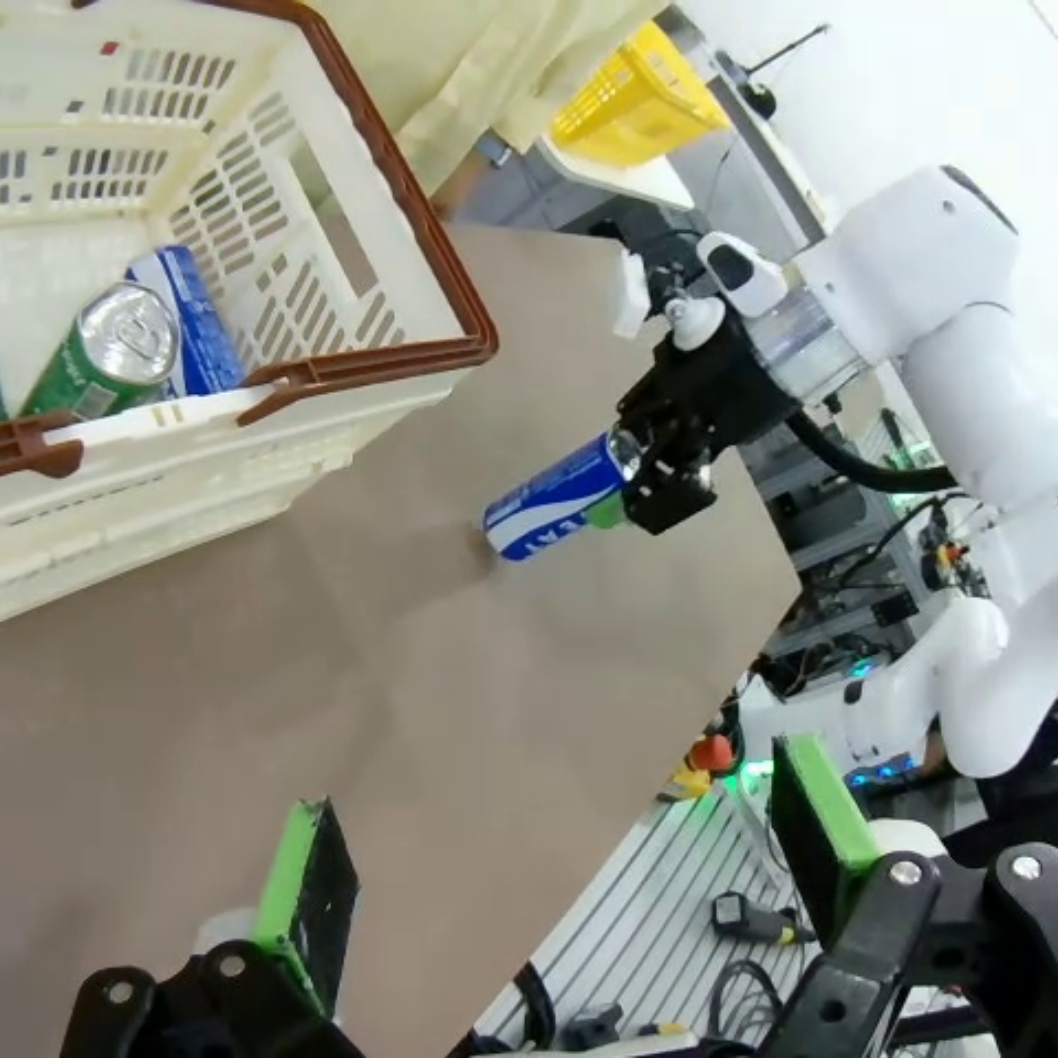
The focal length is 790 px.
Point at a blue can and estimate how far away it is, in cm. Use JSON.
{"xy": [565, 497], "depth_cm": 54.2}
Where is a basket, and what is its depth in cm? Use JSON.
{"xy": [18, 144], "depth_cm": 33.4}
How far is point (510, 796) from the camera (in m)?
0.567
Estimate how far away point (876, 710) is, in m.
0.955
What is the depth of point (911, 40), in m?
3.375
